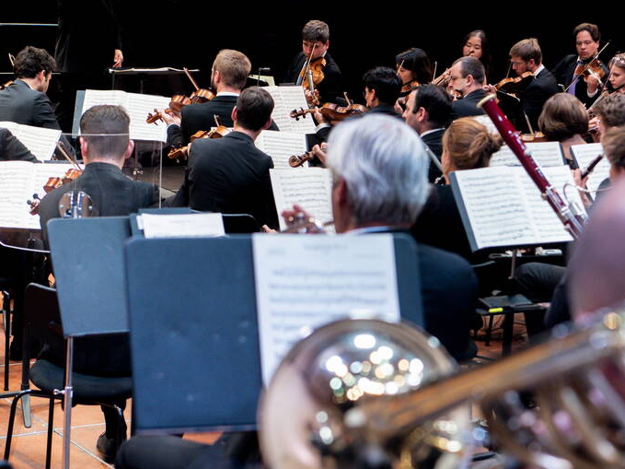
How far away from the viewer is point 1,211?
177 inches

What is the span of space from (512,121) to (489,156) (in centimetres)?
377

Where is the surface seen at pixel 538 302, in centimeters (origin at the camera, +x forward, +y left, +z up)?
(483, -104, -31)

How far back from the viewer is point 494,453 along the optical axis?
13.3 feet

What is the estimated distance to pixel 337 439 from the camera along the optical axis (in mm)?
1135

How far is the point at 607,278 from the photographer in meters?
1.02

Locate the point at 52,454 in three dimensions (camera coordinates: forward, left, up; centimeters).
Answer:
(425, 102, -86)

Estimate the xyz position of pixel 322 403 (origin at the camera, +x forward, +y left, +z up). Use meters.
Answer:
(1.21, -0.01, -0.19)

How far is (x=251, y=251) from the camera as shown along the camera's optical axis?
2066mm

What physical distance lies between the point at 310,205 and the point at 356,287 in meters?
2.63

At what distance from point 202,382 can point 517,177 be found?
2.58m

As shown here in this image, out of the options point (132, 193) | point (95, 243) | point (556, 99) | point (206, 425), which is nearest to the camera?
point (206, 425)

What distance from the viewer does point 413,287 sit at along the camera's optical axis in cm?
201

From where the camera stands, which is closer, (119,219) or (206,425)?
(206,425)

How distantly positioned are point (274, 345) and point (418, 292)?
29cm

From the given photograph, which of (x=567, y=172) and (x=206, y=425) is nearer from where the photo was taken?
(x=206, y=425)

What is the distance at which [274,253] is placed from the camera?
203 cm

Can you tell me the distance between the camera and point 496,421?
99cm

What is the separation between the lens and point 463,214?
424 cm

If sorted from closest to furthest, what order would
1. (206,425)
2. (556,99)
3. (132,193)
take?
(206,425), (132,193), (556,99)

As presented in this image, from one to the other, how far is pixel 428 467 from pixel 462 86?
634 centimetres

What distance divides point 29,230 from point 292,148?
1.84 m

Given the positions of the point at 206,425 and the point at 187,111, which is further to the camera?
the point at 187,111
